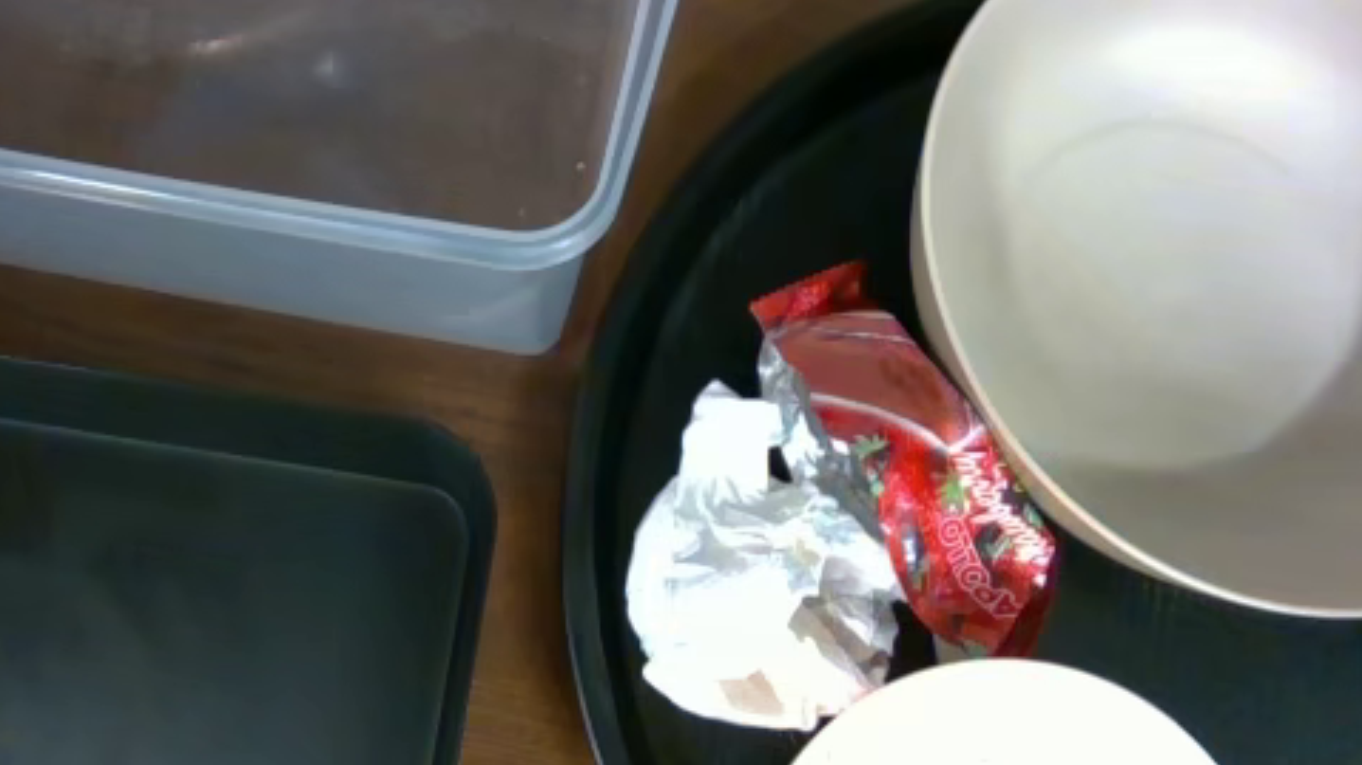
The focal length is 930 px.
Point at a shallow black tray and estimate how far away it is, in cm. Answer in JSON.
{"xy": [1303, 698], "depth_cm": 27.0}
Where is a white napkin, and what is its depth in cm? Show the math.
Pixel: (760, 584)
Opposite edges: (703, 391), (800, 730)
Apparent size = sqrt((800 - 703)**2 + (730 - 391)**2) = 353 px
Real size ~ 9.5 cm
Depth = focal length * real size / apparent size = 930 * 9.5 / 353 = 25.0 cm
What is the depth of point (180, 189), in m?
0.182
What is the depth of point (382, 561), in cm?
26.2
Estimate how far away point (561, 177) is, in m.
0.284
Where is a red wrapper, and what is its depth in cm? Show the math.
Pixel: (968, 536)
Opposite edges: (872, 487), (982, 427)
Apparent size = sqrt((982 - 872)**2 + (487 - 427)**2) = 125 px
Real size ~ 3.3 cm
Depth = focal length * real size / apparent size = 930 * 3.3 / 125 = 24.6 cm
